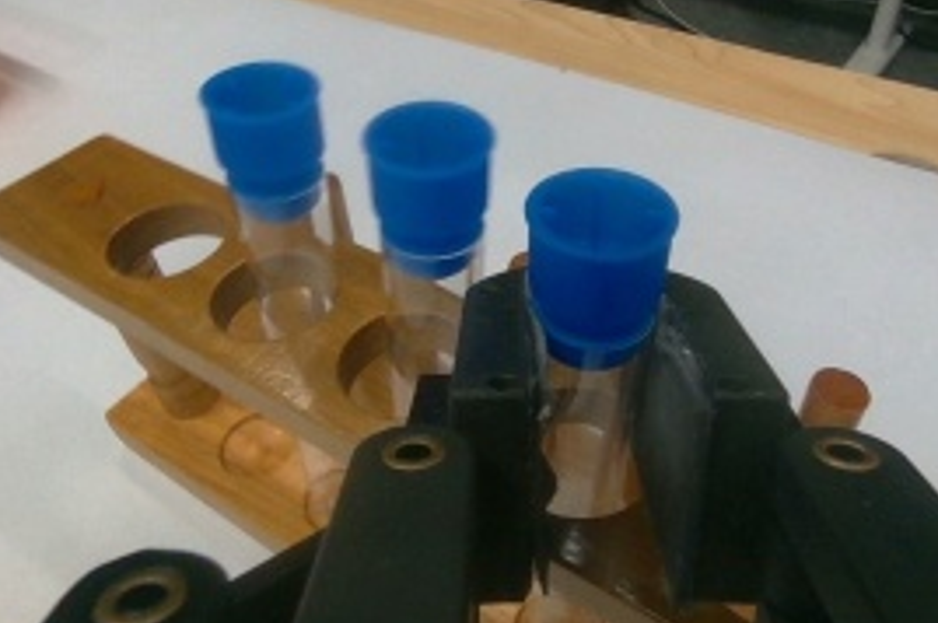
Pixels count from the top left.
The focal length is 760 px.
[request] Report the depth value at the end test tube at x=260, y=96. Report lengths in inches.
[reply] Maybe 4.1in.
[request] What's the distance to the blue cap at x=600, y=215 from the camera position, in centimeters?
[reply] Maybe 6.9cm.
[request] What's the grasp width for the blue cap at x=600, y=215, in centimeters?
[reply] roughly 1.2cm
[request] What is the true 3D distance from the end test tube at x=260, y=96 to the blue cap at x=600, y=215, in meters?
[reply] My estimate is 0.059m.
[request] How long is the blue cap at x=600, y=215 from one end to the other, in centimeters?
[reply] My estimate is 1.9cm.
